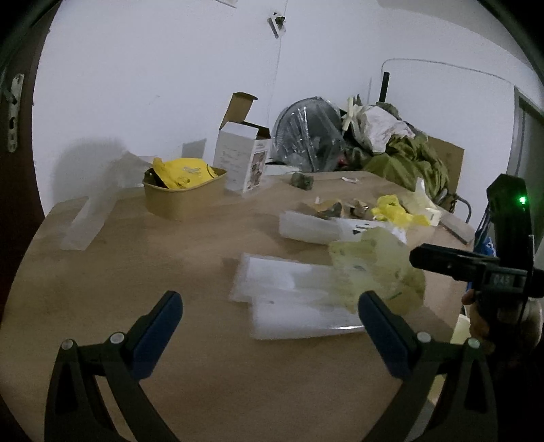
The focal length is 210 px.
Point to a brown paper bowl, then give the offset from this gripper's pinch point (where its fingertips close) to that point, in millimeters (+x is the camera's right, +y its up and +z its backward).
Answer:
[184,201], offset (-132, 83, -176)

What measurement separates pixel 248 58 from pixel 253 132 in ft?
1.573

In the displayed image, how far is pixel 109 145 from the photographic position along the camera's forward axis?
0.409 m

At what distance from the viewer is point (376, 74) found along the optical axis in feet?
4.817

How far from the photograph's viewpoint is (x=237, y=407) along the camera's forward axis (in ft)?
0.366

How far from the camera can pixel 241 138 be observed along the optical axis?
1.292ft

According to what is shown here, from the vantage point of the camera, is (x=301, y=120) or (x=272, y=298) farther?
(x=301, y=120)

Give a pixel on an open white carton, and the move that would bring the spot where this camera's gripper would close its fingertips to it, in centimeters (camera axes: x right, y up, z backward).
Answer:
(243, 160), offset (-5.1, 18.3, -28.3)

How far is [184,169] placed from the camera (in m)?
0.330

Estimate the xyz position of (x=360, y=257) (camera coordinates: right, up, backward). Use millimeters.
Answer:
(105, -29, -220)

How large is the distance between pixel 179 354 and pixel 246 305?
85 millimetres

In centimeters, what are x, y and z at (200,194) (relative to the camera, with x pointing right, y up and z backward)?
(-11.3, 6.2, -33.0)

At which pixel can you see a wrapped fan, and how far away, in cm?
(306, 136), 84.2 cm

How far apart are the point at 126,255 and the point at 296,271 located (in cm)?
21.6

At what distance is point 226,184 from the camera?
17.79 inches

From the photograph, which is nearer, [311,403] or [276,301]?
[311,403]

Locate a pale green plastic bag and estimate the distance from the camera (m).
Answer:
(377, 272), 0.194 m

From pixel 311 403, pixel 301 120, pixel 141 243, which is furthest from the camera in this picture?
pixel 301 120

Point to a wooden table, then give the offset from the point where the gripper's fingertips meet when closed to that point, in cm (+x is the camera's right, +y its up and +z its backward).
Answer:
[136, 265], offset (-16.2, -0.7, -8.7)

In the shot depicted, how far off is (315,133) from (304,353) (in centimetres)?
88.8

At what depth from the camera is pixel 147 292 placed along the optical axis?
7.45 inches

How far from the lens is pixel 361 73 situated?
1.260 metres
